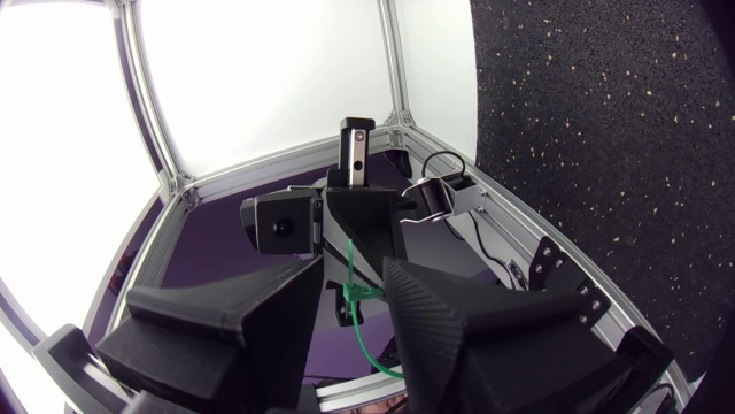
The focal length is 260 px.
Report the depth value at the point at (498, 262). A rough figure will do. Reply in plain English.
Answer:
The camera's distance to the point at (498, 262) comes out to 49 cm.
Need depth of the point at (285, 227) from the camera. A rough figure will do. Reply in plain English.
Answer:
The distance from the camera to the point at (285, 227) is 20 cm.
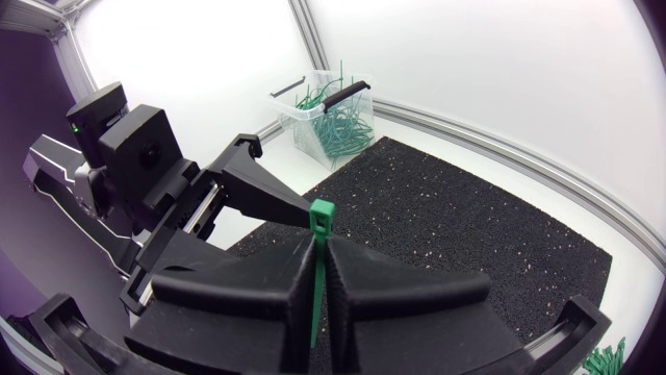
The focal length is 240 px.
Report the depth value at the point at (484, 25). A rough figure will do. Reply in plain English.
Answer:
The camera's distance to the point at (484, 25) comes out to 29 cm.
Need depth of the point at (171, 38) from the camera. A rough figure will do. Reply in plain English.
Answer:
The distance from the camera to the point at (171, 38) is 51 cm.
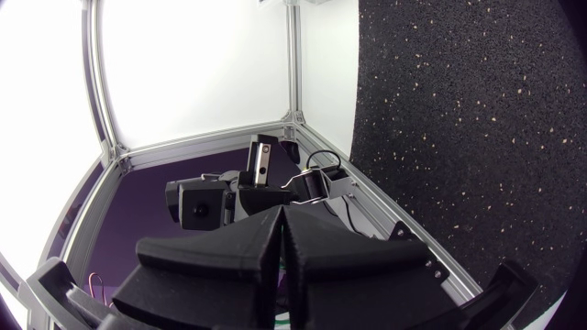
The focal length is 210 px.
Report the depth value at the point at (290, 115). A rough figure will do. Reply in plain English.
Answer:
The camera's distance to the point at (290, 115) comes out to 82 cm.
Need depth of the point at (356, 175) from the camera. A rough figure will do. Reply in plain English.
Answer:
The distance from the camera to the point at (356, 175) is 49 cm.
